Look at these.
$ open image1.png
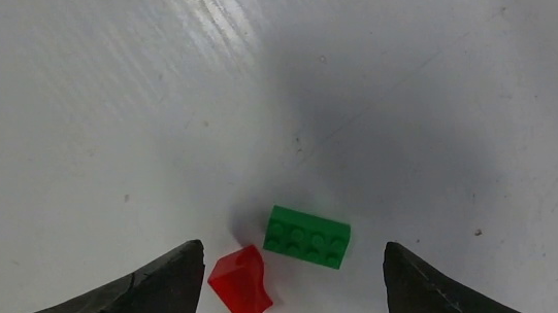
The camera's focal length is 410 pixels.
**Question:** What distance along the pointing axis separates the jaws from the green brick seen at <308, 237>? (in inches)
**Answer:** 0.3 inches

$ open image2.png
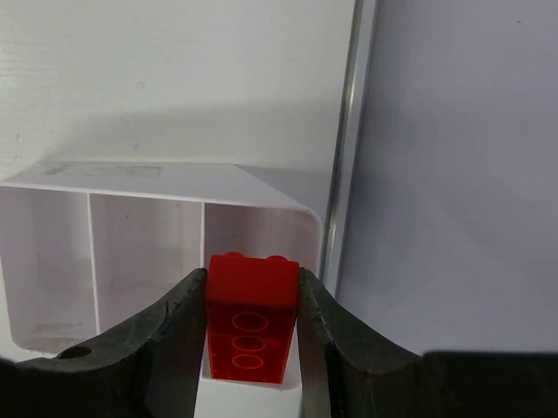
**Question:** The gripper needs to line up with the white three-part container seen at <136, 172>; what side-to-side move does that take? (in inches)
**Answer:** Left 2.8 inches

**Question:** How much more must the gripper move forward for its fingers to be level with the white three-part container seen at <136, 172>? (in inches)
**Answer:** 3.6 inches

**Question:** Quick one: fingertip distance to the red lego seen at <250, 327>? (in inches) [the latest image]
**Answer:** 0.7 inches

